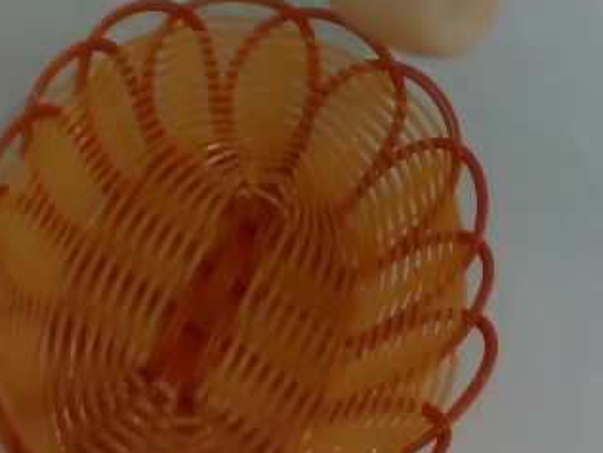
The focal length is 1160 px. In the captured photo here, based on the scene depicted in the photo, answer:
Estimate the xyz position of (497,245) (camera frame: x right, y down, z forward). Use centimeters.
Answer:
(6.5, 0.6, 39.9)

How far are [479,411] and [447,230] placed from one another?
2.34 inches

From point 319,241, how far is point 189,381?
0.206ft

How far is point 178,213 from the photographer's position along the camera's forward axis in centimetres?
33.0

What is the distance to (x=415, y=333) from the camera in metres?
0.317

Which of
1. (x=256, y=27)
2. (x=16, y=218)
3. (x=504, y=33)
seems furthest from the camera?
(x=504, y=33)

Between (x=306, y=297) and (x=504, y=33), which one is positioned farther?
(x=504, y=33)

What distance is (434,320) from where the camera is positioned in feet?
1.038

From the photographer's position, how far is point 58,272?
11.94 inches

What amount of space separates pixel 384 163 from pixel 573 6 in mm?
173

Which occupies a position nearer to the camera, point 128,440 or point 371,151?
point 128,440

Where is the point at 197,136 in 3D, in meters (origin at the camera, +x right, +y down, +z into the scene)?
(-0.031, -0.027, 0.342)

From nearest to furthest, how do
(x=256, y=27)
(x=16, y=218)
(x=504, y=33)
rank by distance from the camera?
(x=16, y=218) → (x=256, y=27) → (x=504, y=33)

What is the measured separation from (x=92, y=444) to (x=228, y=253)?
0.230 feet

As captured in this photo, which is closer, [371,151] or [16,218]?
[16,218]

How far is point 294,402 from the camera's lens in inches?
12.33

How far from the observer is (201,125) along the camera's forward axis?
1.124 feet

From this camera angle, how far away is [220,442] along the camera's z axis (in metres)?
0.300

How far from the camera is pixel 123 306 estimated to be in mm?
310

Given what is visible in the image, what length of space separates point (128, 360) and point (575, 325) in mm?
162

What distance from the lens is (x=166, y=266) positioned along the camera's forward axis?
321 mm

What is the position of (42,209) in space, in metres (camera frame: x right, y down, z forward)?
(-0.067, -0.004, 0.295)
